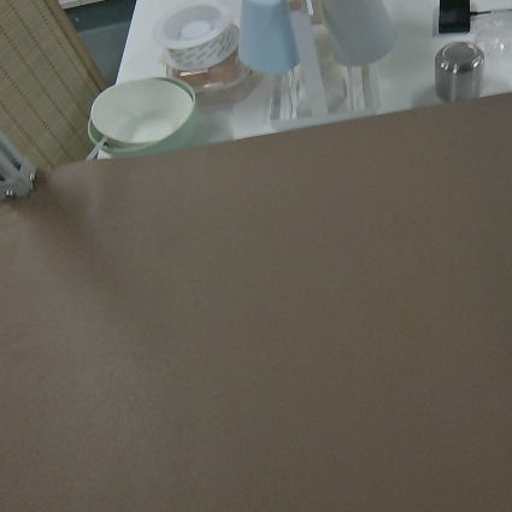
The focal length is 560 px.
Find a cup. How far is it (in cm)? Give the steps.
Location: (358, 22)
Endpoints: (328, 25), (385, 9)
Size in pixels = √((385 - 328)² + (25 - 9)²) = 59 px
True size ≈ 6.2 cm
Depth = focal length · true size / size in pixels = 560 · 6.2 / 59 = 58.8 cm
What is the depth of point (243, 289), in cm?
44.1
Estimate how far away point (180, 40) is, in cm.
68.0
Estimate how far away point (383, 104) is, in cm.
67.3
